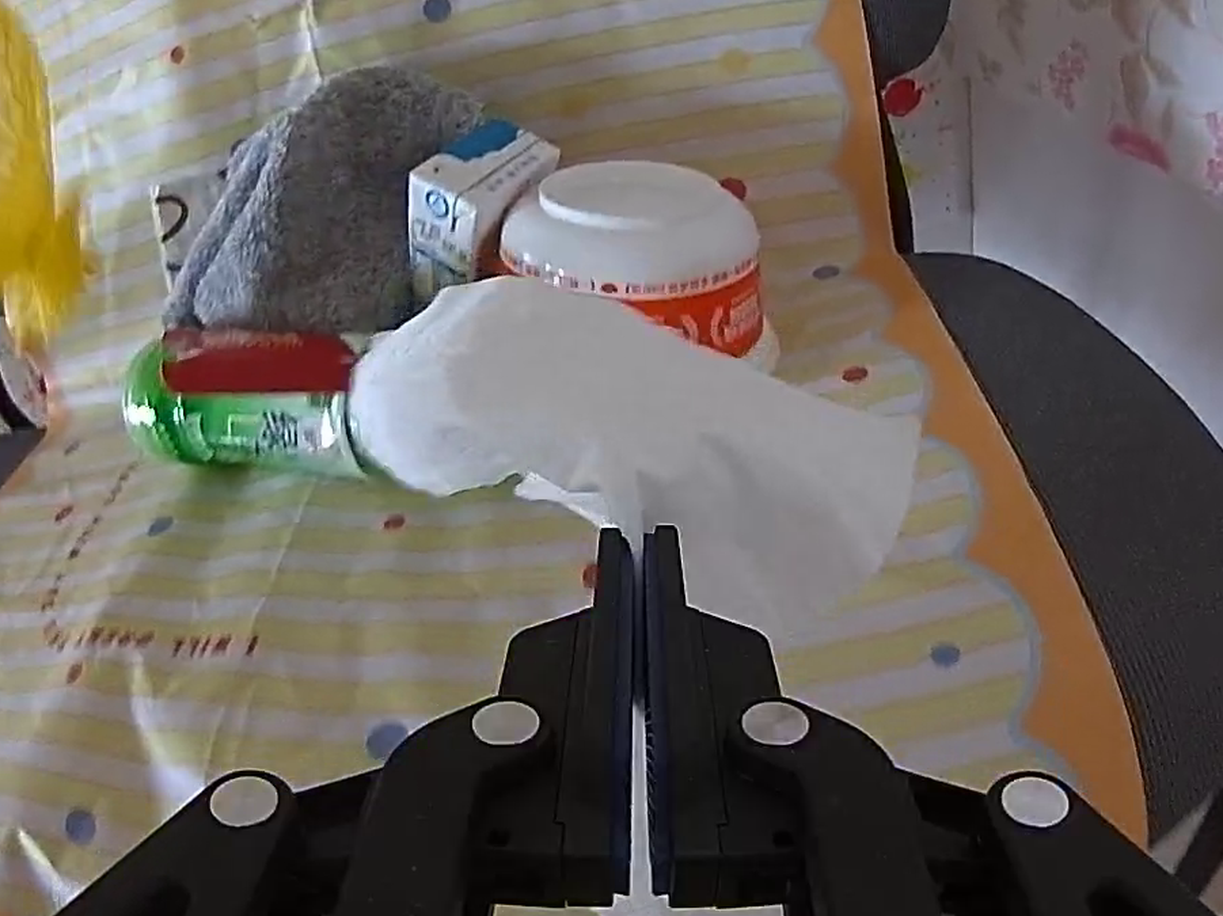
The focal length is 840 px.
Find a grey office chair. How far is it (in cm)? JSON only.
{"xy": [1098, 430], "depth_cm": 28.8}
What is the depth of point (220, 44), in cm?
41.0
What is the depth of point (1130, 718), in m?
0.19
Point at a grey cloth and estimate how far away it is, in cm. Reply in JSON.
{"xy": [316, 213], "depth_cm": 38.7}
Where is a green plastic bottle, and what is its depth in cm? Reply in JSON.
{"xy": [228, 424], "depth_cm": 34.9}
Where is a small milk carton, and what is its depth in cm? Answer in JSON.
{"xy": [473, 213], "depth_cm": 35.8}
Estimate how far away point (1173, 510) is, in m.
0.25
